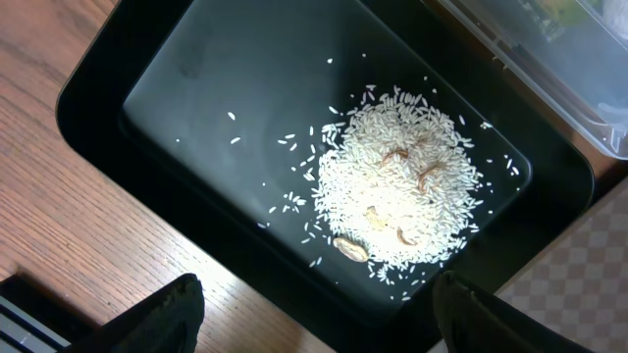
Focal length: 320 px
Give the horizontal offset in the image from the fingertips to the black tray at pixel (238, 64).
Probably 5.0 cm to the left.
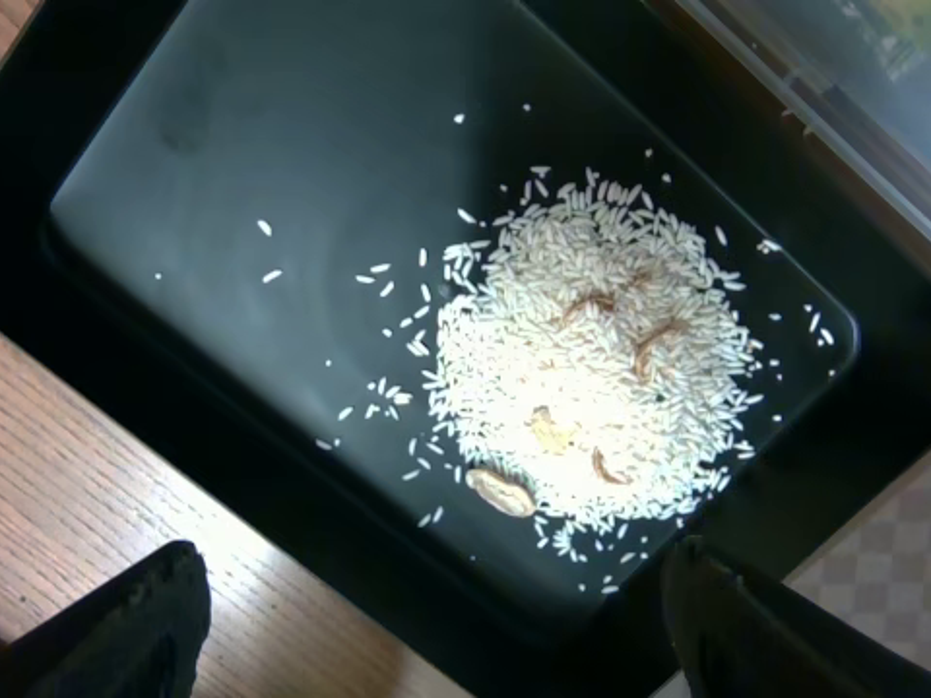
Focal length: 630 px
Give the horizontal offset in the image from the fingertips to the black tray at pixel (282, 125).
Probably 4.9 cm to the left.
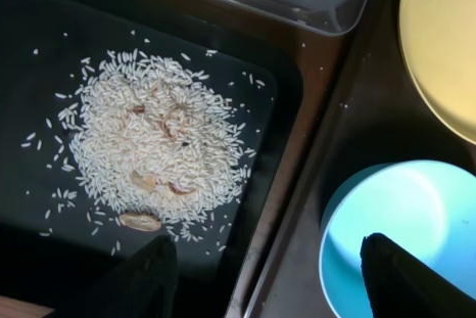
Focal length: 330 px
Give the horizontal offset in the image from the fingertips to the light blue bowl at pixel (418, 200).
Probably 11.1 cm to the right.
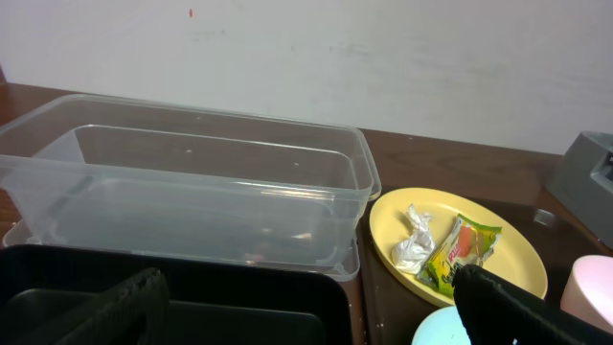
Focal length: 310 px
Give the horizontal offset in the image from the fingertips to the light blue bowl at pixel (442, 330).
Probably 9.8 cm to the right.
